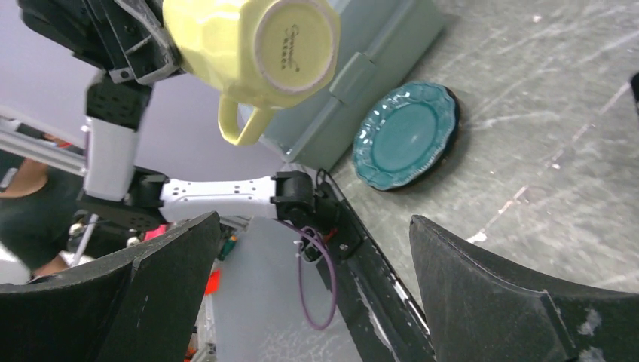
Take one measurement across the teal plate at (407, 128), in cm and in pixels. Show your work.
Physical size ≈ 20.1 cm
Opposite edges: (357, 174), (449, 96)
Size in pixels = √((449 - 357)² + (174 - 96)²) = 121 px
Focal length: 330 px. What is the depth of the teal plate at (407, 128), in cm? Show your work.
Depth = focal length × physical size / size in pixels = 330 × 20.1 / 121 = 54.8 cm
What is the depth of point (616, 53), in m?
0.40
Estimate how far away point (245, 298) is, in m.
0.80
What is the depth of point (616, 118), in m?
0.37
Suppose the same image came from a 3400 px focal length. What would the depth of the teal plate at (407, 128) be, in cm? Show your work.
Depth = focal length × physical size / size in pixels = 3400 × 20.1 / 121 = 564.8 cm
